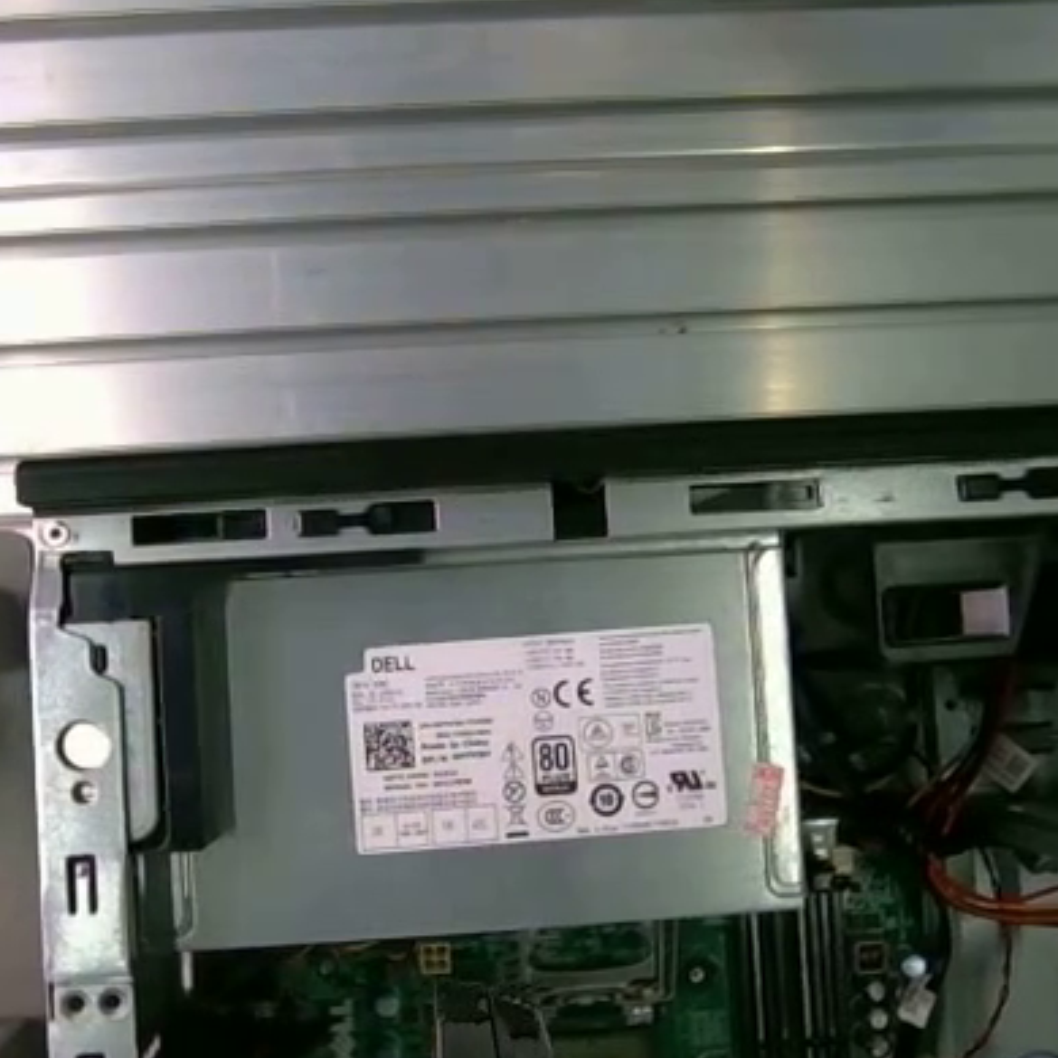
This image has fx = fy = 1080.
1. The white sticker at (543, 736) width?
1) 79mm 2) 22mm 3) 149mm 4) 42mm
4) 42mm
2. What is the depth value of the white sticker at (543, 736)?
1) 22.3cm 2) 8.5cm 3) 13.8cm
1) 22.3cm
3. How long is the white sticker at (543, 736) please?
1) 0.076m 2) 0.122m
1) 0.076m
